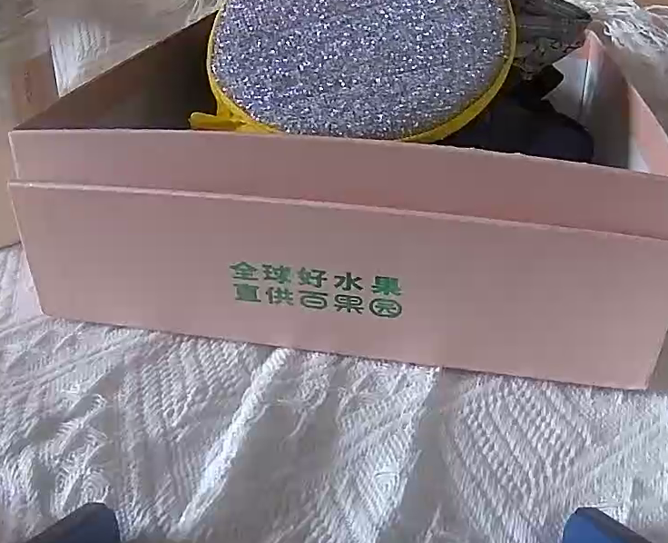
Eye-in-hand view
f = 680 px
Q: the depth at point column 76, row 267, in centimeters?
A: Point column 76, row 267 sits about 19.5 cm away.
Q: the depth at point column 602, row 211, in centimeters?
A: Point column 602, row 211 sits about 15.4 cm away.
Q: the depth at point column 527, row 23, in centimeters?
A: Point column 527, row 23 sits about 24.5 cm away.
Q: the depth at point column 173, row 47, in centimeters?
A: Point column 173, row 47 sits about 27.0 cm away.
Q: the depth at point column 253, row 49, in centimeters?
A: Point column 253, row 49 sits about 21.8 cm away.
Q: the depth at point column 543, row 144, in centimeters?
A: Point column 543, row 144 sits about 24.2 cm away.
